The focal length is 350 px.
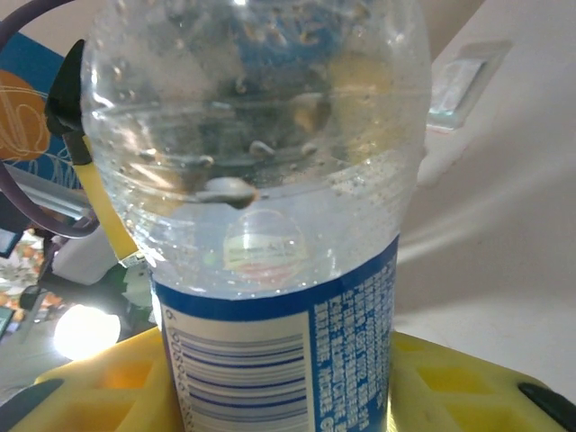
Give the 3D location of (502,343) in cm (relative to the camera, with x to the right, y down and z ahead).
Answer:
(20.5, 12.1, 33.2)

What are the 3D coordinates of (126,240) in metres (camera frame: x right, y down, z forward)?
(-0.052, 0.008, 0.114)

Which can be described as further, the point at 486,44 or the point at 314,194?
the point at 486,44

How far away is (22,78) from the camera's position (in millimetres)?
549

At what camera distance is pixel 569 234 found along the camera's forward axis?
1.061 ft

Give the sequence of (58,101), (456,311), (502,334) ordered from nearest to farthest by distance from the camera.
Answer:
(58,101) → (502,334) → (456,311)

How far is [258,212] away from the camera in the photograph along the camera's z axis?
0.199 feet

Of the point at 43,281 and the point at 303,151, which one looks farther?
the point at 43,281

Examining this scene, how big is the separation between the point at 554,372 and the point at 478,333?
0.07 metres

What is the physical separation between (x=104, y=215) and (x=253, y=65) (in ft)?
0.26

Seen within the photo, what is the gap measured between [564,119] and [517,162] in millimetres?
59

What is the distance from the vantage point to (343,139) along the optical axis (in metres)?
0.06

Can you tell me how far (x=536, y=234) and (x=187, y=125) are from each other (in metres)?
0.39

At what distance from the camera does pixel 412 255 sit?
1.507ft

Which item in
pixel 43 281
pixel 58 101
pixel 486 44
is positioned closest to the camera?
pixel 58 101

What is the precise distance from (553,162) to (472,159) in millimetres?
93

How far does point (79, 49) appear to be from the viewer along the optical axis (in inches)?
8.31

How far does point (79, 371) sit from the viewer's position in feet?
0.22

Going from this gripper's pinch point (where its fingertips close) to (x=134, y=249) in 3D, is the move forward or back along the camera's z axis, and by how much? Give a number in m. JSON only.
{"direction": "forward", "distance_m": 0.021}

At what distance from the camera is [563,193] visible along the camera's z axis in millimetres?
341

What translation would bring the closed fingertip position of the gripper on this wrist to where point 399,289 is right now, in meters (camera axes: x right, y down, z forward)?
(0.144, 0.061, 0.362)

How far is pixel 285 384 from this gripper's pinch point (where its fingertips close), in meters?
0.04

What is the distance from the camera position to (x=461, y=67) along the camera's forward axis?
514mm

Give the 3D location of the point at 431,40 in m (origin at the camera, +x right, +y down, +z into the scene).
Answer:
(0.254, -0.308, 0.613)

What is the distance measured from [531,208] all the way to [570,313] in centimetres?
11.0

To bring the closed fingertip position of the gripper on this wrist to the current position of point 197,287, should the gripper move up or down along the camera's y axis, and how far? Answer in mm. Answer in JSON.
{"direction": "up", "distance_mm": 21}

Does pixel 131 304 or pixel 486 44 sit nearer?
pixel 131 304
